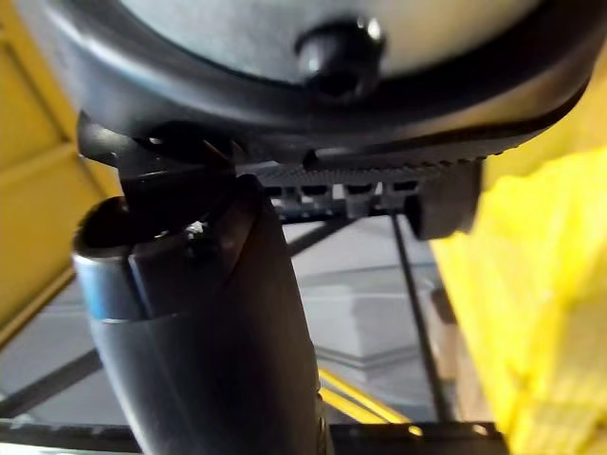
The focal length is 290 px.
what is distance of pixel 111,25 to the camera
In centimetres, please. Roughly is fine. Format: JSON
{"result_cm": 5}
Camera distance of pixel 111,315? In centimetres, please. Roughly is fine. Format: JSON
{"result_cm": 5}
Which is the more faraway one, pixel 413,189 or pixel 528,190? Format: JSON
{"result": "pixel 528,190"}
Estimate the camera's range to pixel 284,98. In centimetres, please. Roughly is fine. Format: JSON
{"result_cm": 5}
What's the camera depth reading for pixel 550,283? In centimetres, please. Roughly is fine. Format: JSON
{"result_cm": 15}
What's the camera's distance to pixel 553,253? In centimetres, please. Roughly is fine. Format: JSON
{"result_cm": 15}
